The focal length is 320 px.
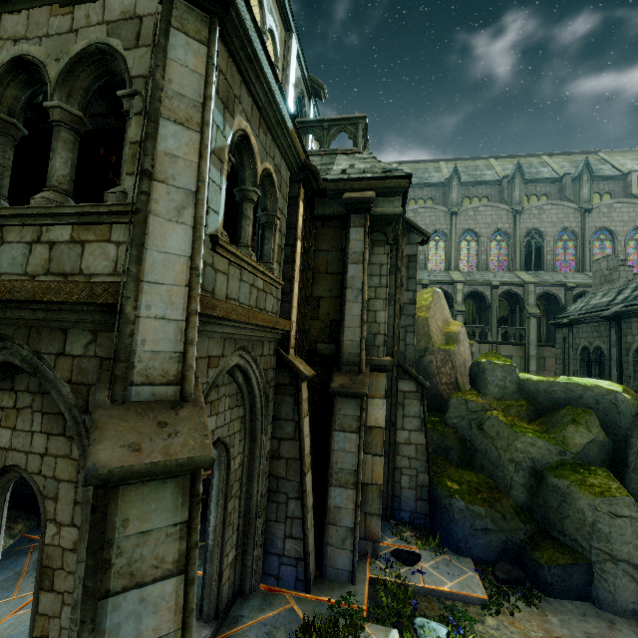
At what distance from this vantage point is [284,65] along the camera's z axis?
9281 mm

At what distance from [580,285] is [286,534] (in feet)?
108

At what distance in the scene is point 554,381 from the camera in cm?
870

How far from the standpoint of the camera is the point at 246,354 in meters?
5.07

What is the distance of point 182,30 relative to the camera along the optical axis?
9.62ft

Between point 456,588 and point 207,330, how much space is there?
22.8 ft

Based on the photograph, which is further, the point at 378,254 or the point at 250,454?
the point at 378,254

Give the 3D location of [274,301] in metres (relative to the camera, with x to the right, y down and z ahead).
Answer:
(-0.85, -0.33, 6.11)

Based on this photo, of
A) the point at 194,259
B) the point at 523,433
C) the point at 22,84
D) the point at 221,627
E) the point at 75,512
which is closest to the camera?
the point at 194,259

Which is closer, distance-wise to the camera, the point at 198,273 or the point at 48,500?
the point at 198,273

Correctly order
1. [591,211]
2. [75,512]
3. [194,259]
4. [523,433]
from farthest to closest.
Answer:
[591,211] → [523,433] → [75,512] → [194,259]

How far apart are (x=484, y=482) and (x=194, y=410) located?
8.30 meters

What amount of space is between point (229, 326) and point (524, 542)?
790cm

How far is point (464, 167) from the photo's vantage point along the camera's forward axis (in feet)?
131

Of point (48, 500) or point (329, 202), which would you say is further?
point (329, 202)

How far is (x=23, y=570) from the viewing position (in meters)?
5.96

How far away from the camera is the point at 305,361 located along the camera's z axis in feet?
25.0

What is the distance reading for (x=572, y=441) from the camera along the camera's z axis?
7.55 metres

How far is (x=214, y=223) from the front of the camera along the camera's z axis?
3875 millimetres

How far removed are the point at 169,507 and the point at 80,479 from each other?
5.09 feet

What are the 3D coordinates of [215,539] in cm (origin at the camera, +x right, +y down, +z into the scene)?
(-163, 348, 503)

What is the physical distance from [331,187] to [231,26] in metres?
4.12

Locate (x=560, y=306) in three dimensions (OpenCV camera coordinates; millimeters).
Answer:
(21373, -1102, 28203)
